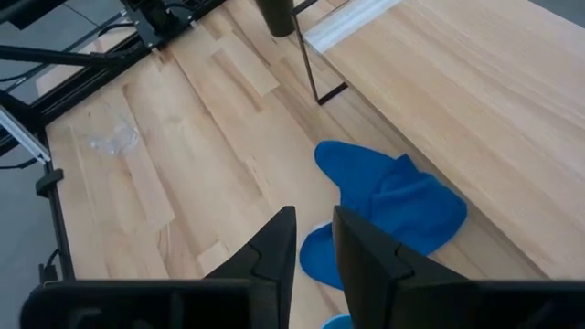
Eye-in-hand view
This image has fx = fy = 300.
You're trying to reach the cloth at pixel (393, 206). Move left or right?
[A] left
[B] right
B
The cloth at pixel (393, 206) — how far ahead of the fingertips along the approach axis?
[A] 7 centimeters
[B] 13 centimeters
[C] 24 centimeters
C
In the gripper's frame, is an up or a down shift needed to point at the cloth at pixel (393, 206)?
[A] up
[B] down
B
